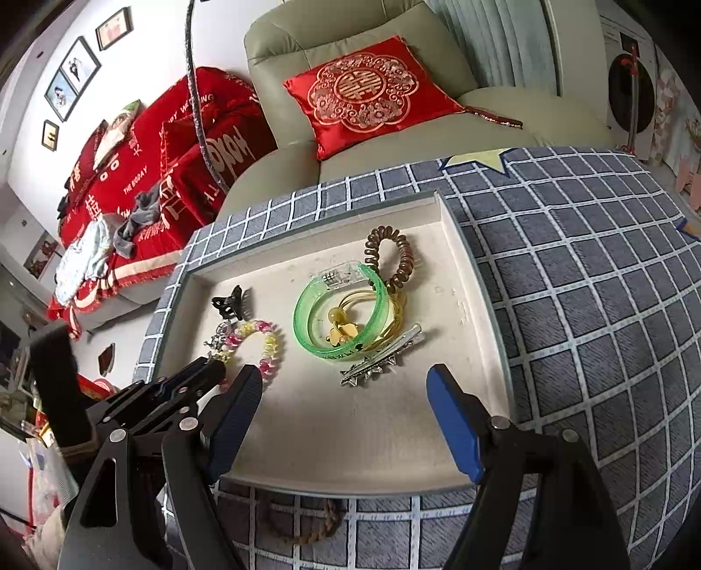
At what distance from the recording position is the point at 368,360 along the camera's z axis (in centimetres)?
17.3

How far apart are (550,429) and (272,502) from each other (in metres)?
0.19

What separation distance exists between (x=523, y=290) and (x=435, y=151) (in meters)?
0.41

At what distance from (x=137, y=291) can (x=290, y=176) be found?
1120 millimetres

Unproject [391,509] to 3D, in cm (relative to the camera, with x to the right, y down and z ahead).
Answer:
(2.8, 12.5, 12.3)

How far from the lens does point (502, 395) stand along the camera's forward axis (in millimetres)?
117

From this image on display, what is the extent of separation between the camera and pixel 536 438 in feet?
0.21

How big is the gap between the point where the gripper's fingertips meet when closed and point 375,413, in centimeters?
5.0

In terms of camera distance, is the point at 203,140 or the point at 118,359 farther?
the point at 118,359

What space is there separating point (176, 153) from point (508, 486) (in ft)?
3.63

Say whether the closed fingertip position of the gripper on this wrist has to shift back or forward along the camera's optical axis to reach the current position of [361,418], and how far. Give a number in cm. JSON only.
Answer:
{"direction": "forward", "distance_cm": 3.1}

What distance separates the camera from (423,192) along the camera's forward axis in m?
0.21

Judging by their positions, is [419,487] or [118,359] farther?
[118,359]

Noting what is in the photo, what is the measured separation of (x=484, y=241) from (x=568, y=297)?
8.5cm

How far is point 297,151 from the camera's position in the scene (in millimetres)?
687

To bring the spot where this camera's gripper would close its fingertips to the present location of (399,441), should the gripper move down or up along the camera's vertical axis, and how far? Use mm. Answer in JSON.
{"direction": "down", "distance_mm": 49}

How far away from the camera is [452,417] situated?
0.272 feet

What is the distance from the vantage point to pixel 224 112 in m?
0.95

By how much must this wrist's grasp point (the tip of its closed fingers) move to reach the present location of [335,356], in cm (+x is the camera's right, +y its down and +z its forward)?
(-0.6, 0.2, 4.9)

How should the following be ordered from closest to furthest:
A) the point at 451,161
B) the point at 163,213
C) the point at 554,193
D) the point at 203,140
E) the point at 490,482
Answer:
the point at 490,482
the point at 554,193
the point at 451,161
the point at 203,140
the point at 163,213

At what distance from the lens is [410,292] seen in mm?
198

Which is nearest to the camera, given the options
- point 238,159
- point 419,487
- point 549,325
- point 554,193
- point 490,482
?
point 490,482

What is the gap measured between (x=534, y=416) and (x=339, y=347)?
13.4 cm

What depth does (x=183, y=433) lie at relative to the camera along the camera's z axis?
0.07 m

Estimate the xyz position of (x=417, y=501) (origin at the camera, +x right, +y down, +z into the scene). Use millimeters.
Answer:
(43, 118, 120)

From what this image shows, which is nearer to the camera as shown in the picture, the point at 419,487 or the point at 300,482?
the point at 419,487

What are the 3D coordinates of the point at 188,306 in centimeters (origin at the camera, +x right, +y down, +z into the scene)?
(-18.0, 0.8, 27.7)
